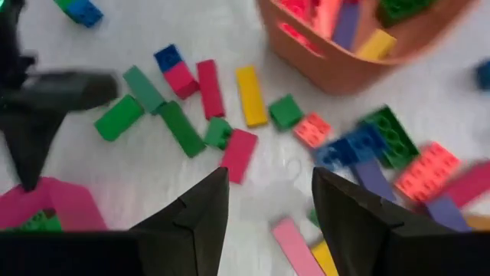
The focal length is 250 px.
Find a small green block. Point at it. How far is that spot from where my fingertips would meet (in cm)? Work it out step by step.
Where the fingertips would meet: at (268, 181), depth ~ 10.9 cm
Small green block: at (121, 116), depth ~ 32.2 cm
Forward = object depth - fingertip depth = 32.2 - 10.9 = 21.3 cm
Right of the fingertips ~ -17.0 cm
Down from the fingertips ~ -4.7 cm
Total distance = sqrt(forward**2 + right**2 + down**2) = sqrt(21.3**2 + (-17.0)**2 + (-4.7)**2) = 27.7 cm
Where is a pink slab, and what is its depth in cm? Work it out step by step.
Position in the image: (288, 236)
Edges: (287, 257), (306, 245)
Span in pixels = sqrt((306 - 287)**2 + (257 - 245)**2) = 22 px
True span ~ 2.3 cm
Distance = focal length * true span / span in pixels = 250 * 2.3 / 22 = 26.1 cm
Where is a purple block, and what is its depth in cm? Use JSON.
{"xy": [442, 209], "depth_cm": 22.9}
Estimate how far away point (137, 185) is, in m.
0.315
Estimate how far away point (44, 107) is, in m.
0.152
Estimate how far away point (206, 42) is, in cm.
34.5
